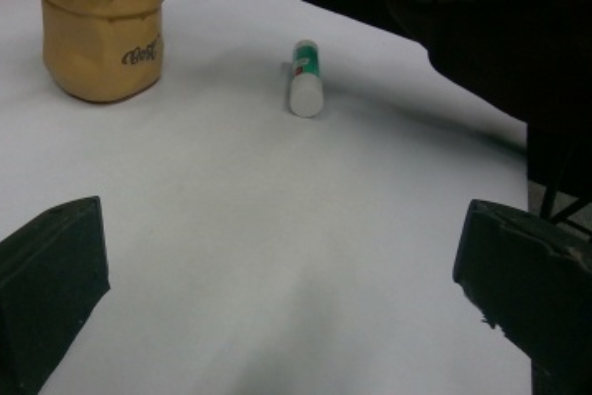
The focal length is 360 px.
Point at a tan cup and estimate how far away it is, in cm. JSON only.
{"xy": [102, 33], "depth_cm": 22.0}
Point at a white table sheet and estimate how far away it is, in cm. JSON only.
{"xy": [283, 218], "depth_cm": 20.9}
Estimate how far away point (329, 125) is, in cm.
28.5
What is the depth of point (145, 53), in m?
0.250
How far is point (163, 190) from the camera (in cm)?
20.7
